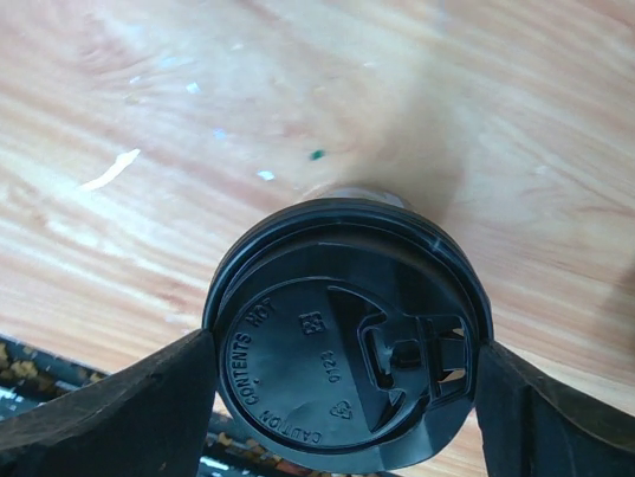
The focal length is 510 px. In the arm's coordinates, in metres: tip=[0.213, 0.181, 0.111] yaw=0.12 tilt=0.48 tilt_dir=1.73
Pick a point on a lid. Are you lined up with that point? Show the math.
Lid: pixel (349, 313)
Spot straight below the gripper: (343, 342)
Offset right in the image ≈ 0.003 m
Offset up in the image ≈ 0.015 m
Image right, in the arm's axes = (cos(yaw), sin(yaw)) = (cos(0.12), sin(0.12)) = (0.993, 0.120)
Image up, in the arm's axes = (-sin(yaw), cos(yaw)) = (-0.120, 0.993)
Move = offset right × image right + offset up × image up = 0.003 × (0.993, 0.120) + 0.015 × (-0.120, 0.993) = (0.001, 0.015) m
Target = tip + move = (0.213, 0.181) + (0.001, 0.015) = (0.214, 0.196) m
Length of the move = √(0.001² + 0.015²) = 0.015 m
Lined up (within 0.02 m)? 0.015 < 0.02, so yes
